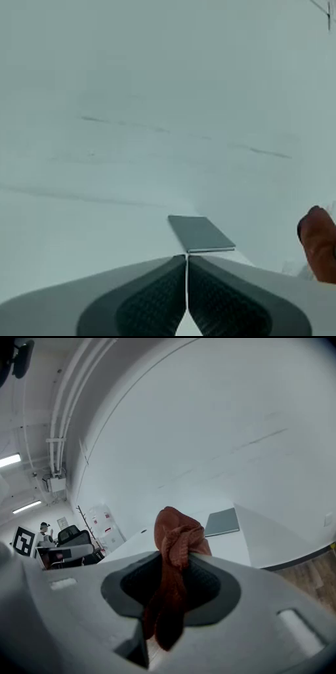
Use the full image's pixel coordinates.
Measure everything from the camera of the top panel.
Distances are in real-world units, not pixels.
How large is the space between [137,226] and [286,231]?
943 mm

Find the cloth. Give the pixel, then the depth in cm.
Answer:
(327, 243), 18.0 cm

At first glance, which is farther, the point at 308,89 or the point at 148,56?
the point at 308,89

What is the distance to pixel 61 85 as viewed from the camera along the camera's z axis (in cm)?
65.5

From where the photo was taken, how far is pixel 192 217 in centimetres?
69.5

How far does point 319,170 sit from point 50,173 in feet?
4.771

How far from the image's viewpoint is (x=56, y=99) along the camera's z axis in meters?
0.658

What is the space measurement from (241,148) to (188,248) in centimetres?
56.4

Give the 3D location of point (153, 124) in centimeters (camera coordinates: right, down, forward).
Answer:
(-5.9, -17.3, 75.0)

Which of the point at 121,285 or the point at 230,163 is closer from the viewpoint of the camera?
the point at 121,285

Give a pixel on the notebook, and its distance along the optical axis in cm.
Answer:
[201, 234], 56.8 cm

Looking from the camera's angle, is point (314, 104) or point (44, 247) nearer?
point (44, 247)

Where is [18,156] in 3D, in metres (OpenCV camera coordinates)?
(-0.589, -0.047, 0.651)

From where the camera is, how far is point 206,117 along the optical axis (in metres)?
0.791

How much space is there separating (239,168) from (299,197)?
495 millimetres

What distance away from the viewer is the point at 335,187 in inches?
41.90

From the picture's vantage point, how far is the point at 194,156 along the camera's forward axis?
804 mm

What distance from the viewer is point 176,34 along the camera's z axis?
713mm

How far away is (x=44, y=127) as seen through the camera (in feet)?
2.173
